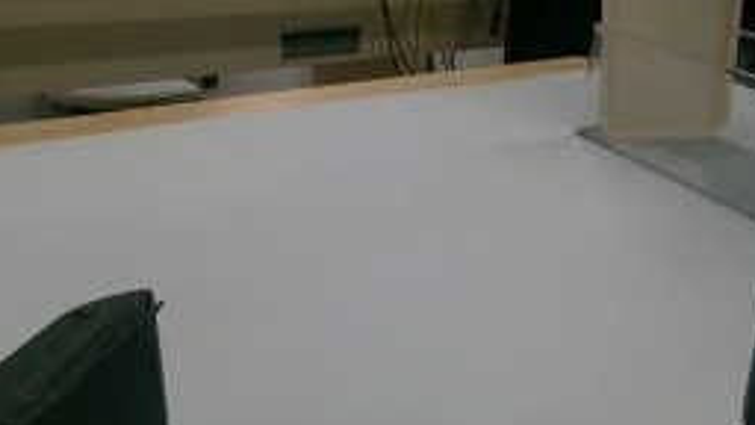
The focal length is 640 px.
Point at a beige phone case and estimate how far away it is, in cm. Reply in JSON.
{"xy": [670, 75], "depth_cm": 41.0}
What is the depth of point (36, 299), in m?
0.256
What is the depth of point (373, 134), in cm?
42.5
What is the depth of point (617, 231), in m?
0.332
